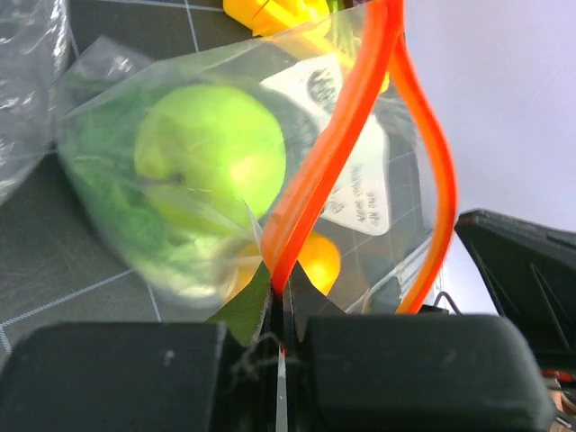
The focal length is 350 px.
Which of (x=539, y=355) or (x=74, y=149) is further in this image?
(x=74, y=149)

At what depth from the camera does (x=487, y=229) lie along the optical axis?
17.4cm

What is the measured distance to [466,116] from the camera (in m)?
0.65

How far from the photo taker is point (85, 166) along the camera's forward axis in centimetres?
26.1

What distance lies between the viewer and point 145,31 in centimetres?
29.9

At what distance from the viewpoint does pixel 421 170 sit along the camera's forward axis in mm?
706

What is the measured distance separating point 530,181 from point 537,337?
0.54m

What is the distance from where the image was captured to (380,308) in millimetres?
583

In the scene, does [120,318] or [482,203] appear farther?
[482,203]

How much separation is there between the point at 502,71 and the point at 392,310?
44.9 cm

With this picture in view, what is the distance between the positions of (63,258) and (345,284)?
14.80 inches

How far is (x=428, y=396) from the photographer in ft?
0.10

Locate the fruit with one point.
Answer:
(211,157)

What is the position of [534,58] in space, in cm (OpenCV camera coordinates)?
(39.5, -25.8, 56.3)

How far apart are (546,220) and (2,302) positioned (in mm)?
760

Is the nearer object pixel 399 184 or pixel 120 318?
pixel 120 318

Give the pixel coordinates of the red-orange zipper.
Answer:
[342, 117]

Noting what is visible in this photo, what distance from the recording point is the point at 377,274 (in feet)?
1.98

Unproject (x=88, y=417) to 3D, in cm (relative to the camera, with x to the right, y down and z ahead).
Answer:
(-1.6, 1.6, 2.9)
